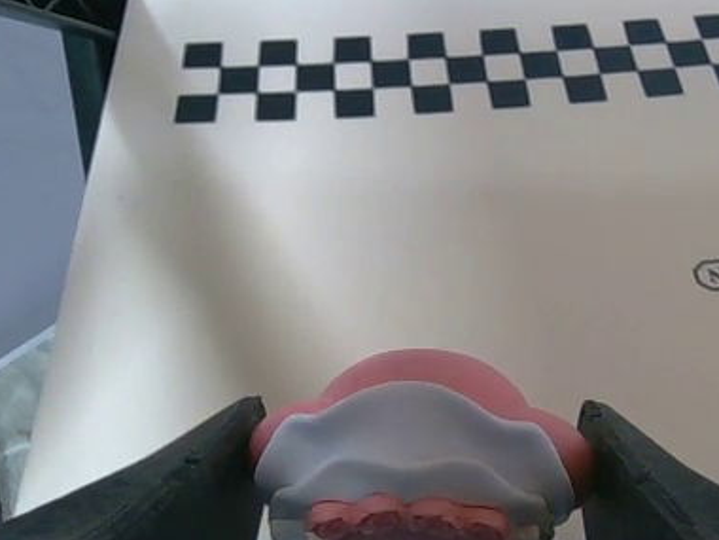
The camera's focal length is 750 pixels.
nearer the camera? the pink cupcake toy at <419, 470> or pixel <17, 453>
the pink cupcake toy at <419, 470>
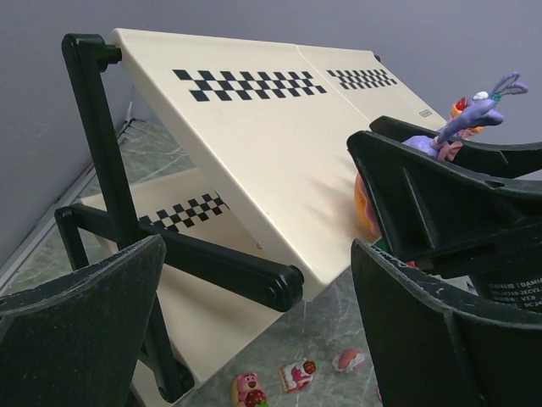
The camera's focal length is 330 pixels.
nearer the camera? pixel <213, 287> or the shelf at <254, 136>
the shelf at <254, 136>
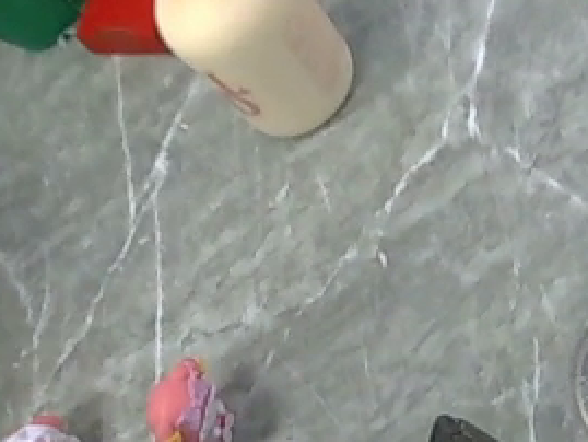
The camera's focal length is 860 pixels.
nearer the camera? pixel <460, 388> or pixel <357, 117>
pixel <460, 388>
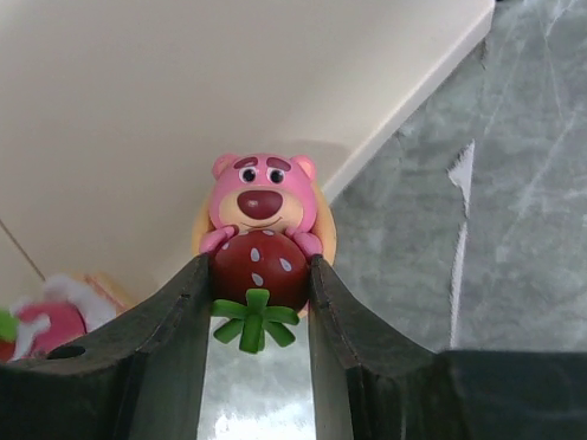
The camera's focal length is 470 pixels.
nearer the camera? the bottom board at <185, 60> or pixel <341, 401>
pixel <341, 401>
